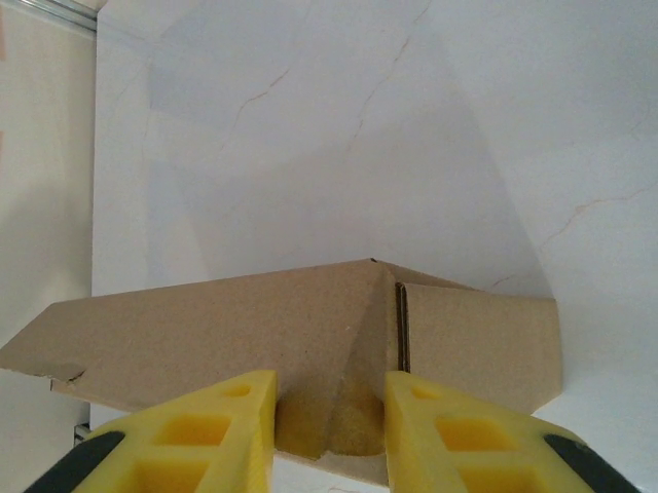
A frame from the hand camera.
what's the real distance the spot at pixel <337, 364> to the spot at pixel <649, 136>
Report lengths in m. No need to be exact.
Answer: ~0.20 m
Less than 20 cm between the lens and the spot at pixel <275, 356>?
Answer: yes
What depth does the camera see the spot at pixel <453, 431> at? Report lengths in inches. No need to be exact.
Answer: ~3 in
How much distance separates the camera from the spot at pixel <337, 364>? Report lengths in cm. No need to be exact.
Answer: ~10 cm
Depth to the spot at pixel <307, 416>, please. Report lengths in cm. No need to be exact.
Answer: ~9 cm
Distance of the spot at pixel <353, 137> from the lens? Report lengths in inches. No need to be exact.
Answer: ~12 in
